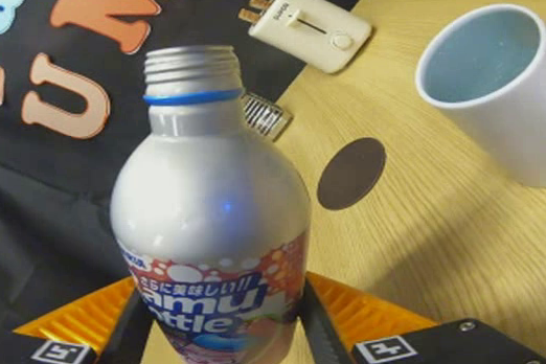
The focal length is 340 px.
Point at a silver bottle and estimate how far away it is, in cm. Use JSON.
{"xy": [211, 205], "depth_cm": 8.6}
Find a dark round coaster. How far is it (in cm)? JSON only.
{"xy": [351, 174], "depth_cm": 29.3}
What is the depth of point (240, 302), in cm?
9.2
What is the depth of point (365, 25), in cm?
41.9
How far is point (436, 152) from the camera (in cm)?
20.4
